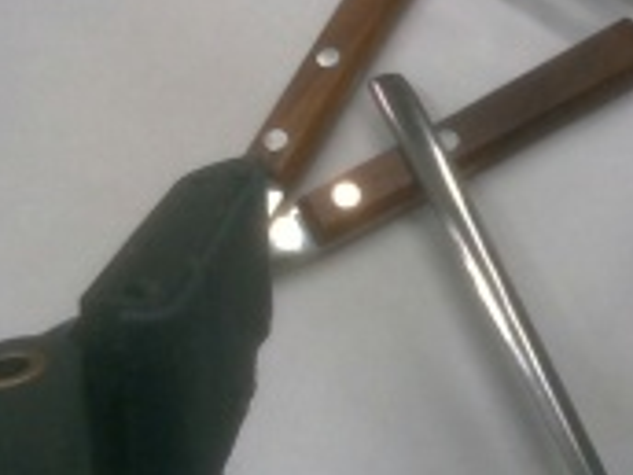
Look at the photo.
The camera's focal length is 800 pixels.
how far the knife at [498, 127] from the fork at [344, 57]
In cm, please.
4.4 centimetres.

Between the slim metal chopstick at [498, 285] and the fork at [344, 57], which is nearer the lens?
The slim metal chopstick.

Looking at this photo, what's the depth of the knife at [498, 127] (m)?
0.185 metres.

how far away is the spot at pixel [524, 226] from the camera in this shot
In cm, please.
18.2 centimetres.

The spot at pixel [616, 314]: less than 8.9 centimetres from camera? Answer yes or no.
No.

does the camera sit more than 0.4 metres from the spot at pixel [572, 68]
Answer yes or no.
No.

